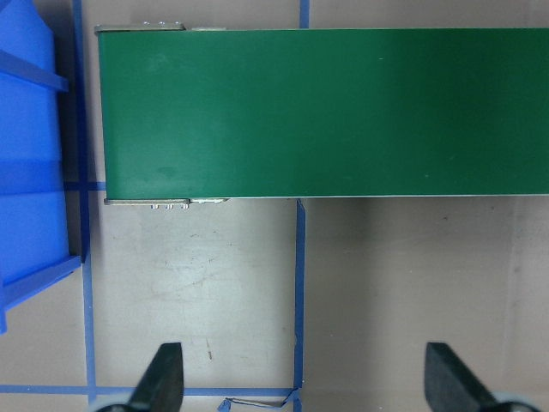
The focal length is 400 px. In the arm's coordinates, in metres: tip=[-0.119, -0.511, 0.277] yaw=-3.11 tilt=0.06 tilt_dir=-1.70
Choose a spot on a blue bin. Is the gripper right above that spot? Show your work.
Blue bin: at (35, 259)
Going straight down, the gripper lands at: (287, 244)
Gap right in the image ≈ -0.242 m
Gap up in the image ≈ 0.001 m
Image right, in the arm's axes = (cos(yaw), sin(yaw)) = (cos(-3.11), sin(-3.11)) = (-1.000, -0.032)
Image up, in the arm's axes = (-sin(yaw), cos(yaw)) = (0.032, -1.000)
Move = gap right × image right + gap up × image up = -0.242 × (-1.000, -0.032) + 0.001 × (0.032, -1.000) = (0.242, 0.007) m
Target = tip + move = (-0.119, -0.511) + (0.242, 0.007) = (0.123, -0.504) m
Distance to move = √(0.242² + 0.007²) = 0.242 m
Lined up (within 0.02 m)? 0.242 ≥ 0.02, so no
